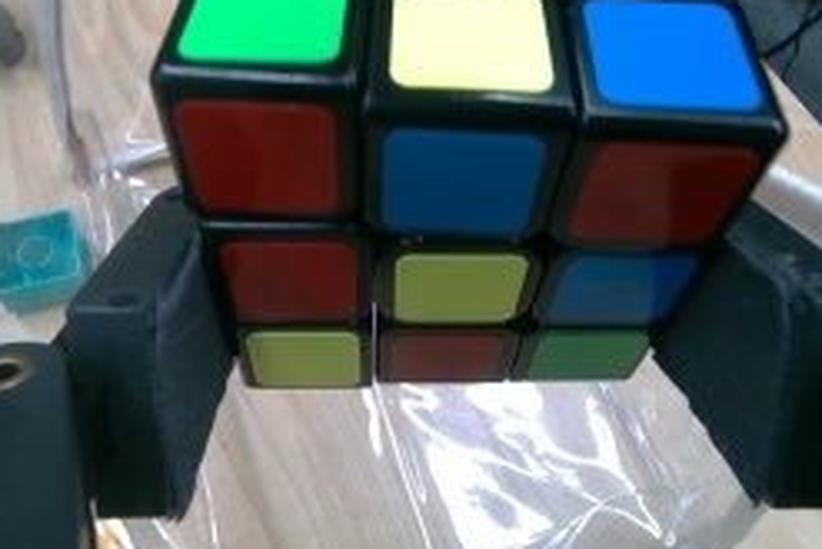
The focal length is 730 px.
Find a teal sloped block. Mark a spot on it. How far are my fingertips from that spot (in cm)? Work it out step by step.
Where the fingertips would meet: pixel (438, 212), depth ≈ 11.2 cm
Teal sloped block: pixel (38, 247), depth ≈ 28.7 cm
Ahead = object depth − fingertip depth = 28.7 − 11.2 = 17.5 cm
Right of the fingertips ≈ -14.5 cm
Down from the fingertips ≈ 2.5 cm
Straight-line distance = √(ahead² + right² + down²) = √(17.5² + (-14.5)² + 2.5²) = 22.9 cm
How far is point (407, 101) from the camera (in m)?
0.061
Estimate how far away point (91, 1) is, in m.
0.400
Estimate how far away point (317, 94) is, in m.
0.061
